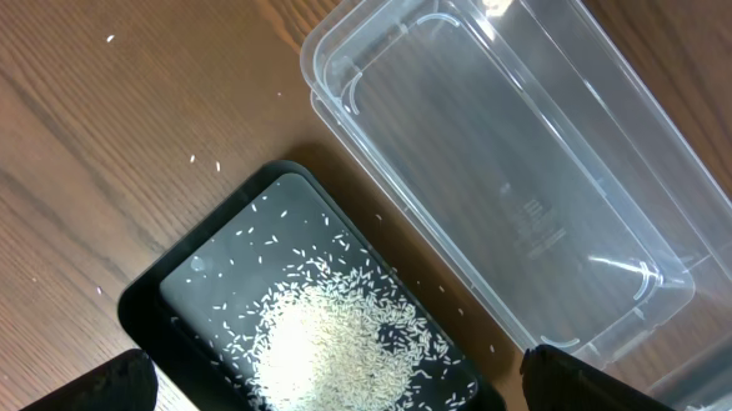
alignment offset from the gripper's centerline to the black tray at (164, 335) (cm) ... 14 to the left, 16 down
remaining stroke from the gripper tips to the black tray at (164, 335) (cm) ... 19
